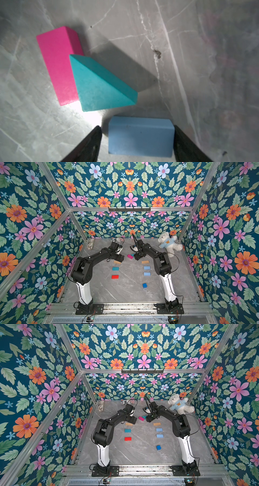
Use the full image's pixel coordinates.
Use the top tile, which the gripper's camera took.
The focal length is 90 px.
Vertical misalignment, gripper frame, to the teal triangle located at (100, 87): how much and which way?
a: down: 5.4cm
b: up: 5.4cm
b
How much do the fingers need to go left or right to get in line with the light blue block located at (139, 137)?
Right: 0.3cm
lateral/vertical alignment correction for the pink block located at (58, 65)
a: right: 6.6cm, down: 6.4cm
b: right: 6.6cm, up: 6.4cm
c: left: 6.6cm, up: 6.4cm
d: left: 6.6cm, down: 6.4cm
c
